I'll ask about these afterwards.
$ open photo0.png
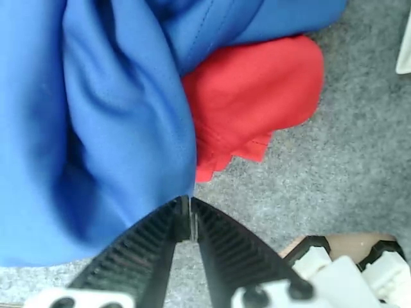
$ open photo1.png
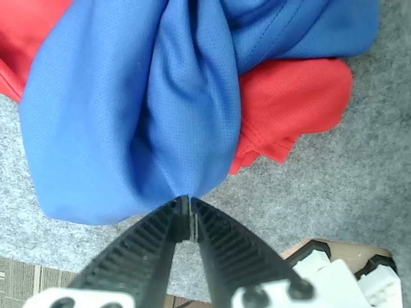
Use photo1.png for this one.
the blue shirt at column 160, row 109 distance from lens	135 millimetres
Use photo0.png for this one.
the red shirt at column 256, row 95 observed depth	129 millimetres
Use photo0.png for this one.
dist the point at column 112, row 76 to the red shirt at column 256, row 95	61 millimetres
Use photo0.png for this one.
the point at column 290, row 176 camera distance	189 millimetres
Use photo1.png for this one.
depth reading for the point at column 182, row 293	256 millimetres
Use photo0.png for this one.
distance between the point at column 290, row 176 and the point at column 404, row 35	101 millimetres
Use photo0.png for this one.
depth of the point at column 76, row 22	95 millimetres
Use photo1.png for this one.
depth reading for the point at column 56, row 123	146 millimetres
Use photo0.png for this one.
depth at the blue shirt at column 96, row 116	107 millimetres
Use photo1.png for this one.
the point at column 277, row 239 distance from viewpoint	228 millimetres
